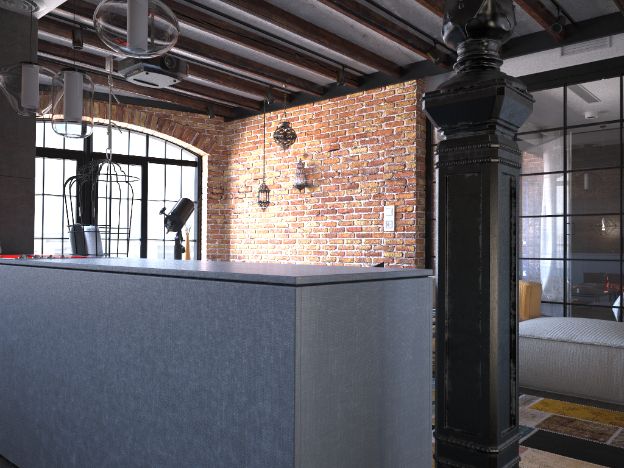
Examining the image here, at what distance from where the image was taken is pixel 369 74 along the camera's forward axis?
5.68 meters

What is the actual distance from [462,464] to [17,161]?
338 cm

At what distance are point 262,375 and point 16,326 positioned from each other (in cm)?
145

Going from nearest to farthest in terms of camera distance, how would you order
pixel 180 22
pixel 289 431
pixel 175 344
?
1. pixel 289 431
2. pixel 175 344
3. pixel 180 22

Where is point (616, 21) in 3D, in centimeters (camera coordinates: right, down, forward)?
(234, -166, 415)

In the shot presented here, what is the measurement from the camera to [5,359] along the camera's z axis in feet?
7.46

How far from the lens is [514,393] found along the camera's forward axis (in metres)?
1.26

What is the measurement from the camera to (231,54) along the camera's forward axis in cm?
510

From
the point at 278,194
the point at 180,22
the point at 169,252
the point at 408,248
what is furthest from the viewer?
the point at 169,252

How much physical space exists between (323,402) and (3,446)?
1.74 metres

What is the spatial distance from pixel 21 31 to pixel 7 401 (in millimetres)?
2483

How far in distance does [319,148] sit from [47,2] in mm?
3339

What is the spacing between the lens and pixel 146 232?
701 centimetres

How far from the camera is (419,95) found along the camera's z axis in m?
5.40

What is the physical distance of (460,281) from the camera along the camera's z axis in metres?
1.23

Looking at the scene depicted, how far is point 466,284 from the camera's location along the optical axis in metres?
1.23

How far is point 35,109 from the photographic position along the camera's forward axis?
3.11m

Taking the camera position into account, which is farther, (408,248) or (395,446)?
(408,248)

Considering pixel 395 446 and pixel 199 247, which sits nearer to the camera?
pixel 395 446

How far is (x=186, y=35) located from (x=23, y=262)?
313 centimetres

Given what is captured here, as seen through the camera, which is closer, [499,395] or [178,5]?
[499,395]

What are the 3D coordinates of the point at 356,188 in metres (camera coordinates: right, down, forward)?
(0.48, -0.53, 5.83)

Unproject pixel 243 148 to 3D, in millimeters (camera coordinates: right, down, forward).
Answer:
(-894, -1162, 7048)
